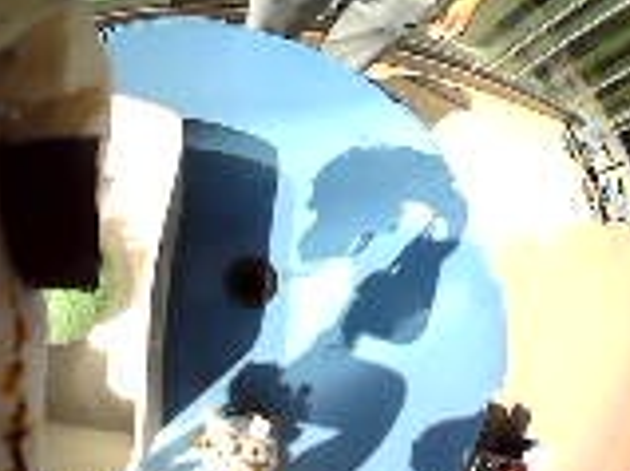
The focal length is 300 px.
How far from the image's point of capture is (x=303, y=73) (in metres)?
0.587

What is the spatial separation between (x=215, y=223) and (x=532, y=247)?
98.91 inches

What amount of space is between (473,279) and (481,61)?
264.3cm

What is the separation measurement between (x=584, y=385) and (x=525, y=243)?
1532 mm

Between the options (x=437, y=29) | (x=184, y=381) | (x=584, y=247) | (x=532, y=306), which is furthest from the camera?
(x=584, y=247)

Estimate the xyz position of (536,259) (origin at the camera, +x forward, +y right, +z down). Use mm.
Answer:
(2022, 1810, 160)

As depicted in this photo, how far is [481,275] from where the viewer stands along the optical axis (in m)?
0.601

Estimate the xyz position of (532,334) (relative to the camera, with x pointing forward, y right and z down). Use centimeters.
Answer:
(171.1, 155.9, 70.0)

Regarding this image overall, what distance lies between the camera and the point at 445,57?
6.729ft

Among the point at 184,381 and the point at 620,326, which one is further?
the point at 620,326

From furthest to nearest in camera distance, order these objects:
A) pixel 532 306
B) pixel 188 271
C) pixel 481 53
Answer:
pixel 481 53 → pixel 532 306 → pixel 188 271

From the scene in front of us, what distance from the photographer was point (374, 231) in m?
0.527

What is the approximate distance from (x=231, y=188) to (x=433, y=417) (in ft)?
1.705

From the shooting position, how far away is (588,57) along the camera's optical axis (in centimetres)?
243.7

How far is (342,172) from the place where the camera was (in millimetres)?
542

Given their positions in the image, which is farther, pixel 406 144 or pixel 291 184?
pixel 406 144

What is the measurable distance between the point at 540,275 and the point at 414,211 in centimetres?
216.4

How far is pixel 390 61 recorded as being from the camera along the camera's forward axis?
201.3 centimetres

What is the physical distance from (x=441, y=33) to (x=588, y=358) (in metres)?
3.109

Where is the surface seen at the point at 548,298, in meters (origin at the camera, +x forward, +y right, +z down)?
(1.928, 1.895, 0.488)

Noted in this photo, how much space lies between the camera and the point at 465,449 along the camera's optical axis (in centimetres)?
44.1

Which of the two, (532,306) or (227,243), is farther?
(532,306)

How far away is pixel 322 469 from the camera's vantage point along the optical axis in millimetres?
360
